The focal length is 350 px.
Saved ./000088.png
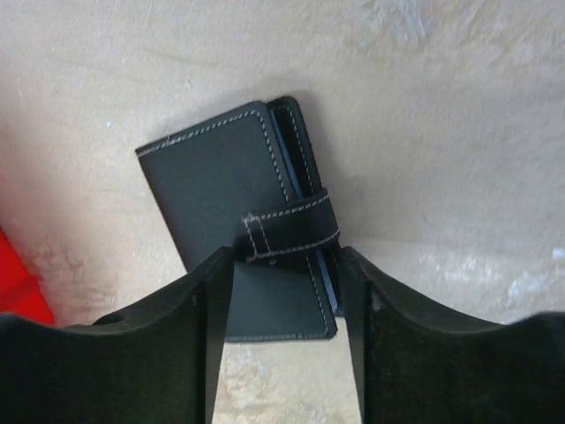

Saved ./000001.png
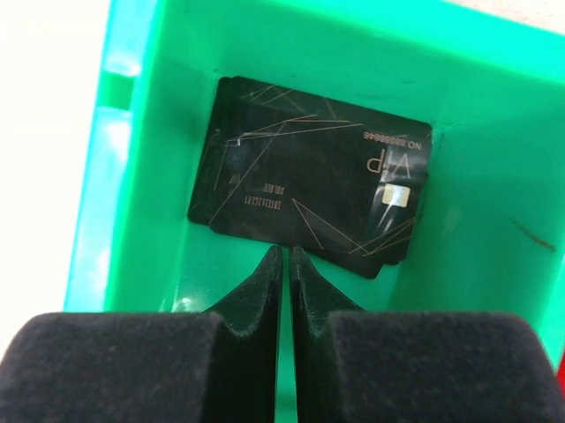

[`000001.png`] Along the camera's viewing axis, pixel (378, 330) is 0.033 m out.
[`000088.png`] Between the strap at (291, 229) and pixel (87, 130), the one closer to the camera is the strap at (291, 229).
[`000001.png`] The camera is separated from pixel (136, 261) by 0.090 m.
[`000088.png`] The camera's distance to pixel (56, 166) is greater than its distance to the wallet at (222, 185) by 0.038 m.
